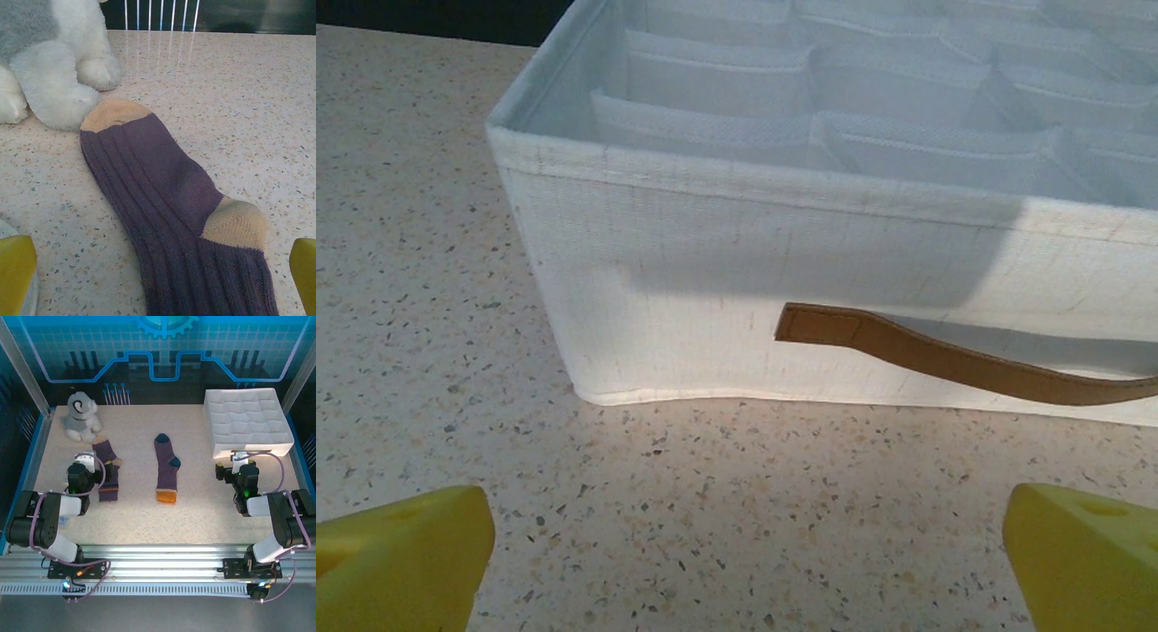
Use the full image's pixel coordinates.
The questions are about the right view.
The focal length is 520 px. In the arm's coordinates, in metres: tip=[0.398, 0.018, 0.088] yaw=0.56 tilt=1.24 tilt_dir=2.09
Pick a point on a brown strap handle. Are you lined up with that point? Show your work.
Brown strap handle: at (948, 354)
Going straight down, the gripper lands at: (720, 627)
Gap right in the image ≈ 0.064 m
Gap up in the image ≈ 0.060 m
Image right, in the arm's axes = (cos(yaw), sin(yaw)) = (cos(0.56), sin(0.56)) = (0.847, 0.531)
Image up, in the arm's axes = (-sin(yaw), cos(yaw)) = (-0.531, 0.847)
Move = gap right · image right + gap up · image up = 0.064 · (0.847, 0.531) + 0.060 · (-0.531, 0.847) = (0.022, 0.085) m
New position = tip + move = (0.398, 0.018) + (0.022, 0.085) = (0.420, 0.103) m
Distance to move = √(0.022² + 0.085²) = 0.088 m
Lined up (within 0.02 m)? 0.088 ≥ 0.02, so no
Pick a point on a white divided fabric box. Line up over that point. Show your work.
White divided fabric box: at (751, 277)
Going straight down, the gripper lands at: (720, 627)
Gap right in the image ≈ 0.002 m
Gap up in the image ≈ 0.069 m
Image right, in the arm's axes = (cos(yaw), sin(yaw)) = (cos(0.56), sin(0.56)) = (0.847, 0.531)
Image up, in the arm's axes = (-sin(yaw), cos(yaw)) = (-0.531, 0.847)
Move = gap right · image right + gap up · image up = 0.002 · (0.847, 0.531) + 0.069 · (-0.531, 0.847) = (-0.035, 0.060) m
New position = tip + move = (0.398, 0.018) + (-0.035, 0.060) = (0.363, 0.078) m
Distance to move = √((-0.035)² + 0.060²) = 0.069 m
Lined up before the move (within 0.02 m)? 0.069 ≥ 0.02, so no
